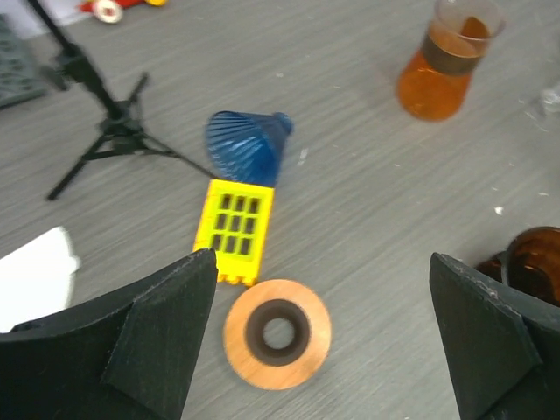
Is the yellow block located at (236, 212) left or right of the gripper, and by how much?
Options: right by 8.9 cm | left by 8.9 cm
left by 8.9 cm
Along the gripper's pointing direction, would the blue ribbed cone lie beyond a 10 cm advance?
Options: Yes | No
Yes
What is the distance between the camera and the yellow block located at (236, 212)?
Options: 11.3 cm | 38.1 cm | 20.8 cm
38.1 cm
